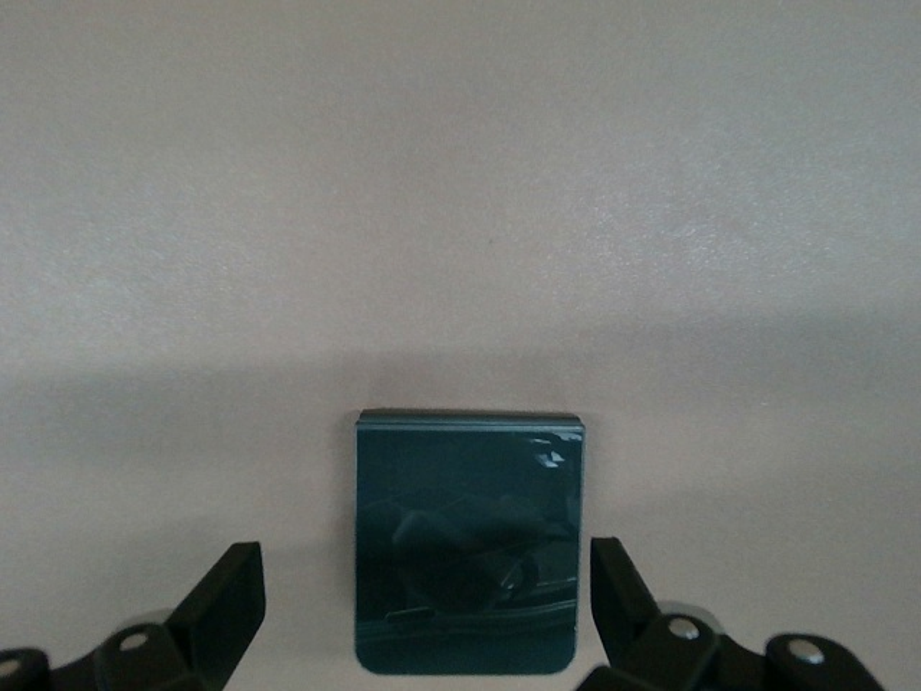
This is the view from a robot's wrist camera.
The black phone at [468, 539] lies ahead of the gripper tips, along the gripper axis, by 0.5 cm.
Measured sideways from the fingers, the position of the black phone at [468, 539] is 1.2 cm right.
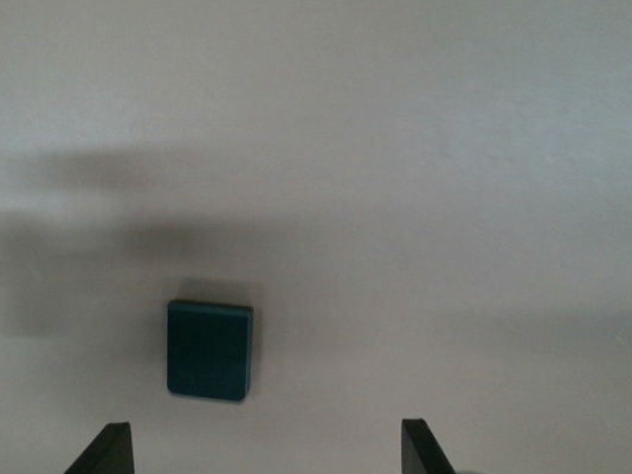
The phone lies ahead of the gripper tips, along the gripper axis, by 20.8 cm.
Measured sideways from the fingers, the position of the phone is 5.9 cm left.
